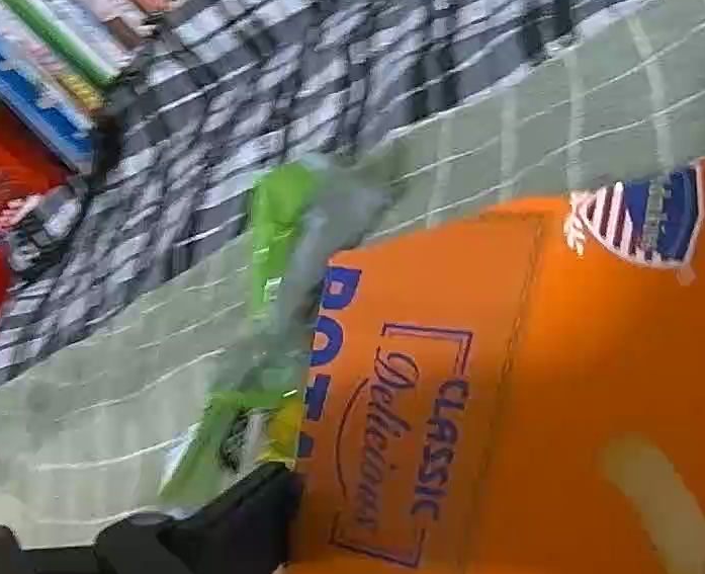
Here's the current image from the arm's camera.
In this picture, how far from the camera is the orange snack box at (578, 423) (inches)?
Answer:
~4.3 in
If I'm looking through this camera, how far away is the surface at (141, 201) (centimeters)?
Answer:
~56.3 cm
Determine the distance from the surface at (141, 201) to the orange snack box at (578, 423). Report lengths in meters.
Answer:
~0.503 m
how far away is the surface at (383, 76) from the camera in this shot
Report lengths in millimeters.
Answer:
~389 mm
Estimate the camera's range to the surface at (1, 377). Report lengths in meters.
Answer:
~0.581 m
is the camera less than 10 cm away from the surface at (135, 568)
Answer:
Yes
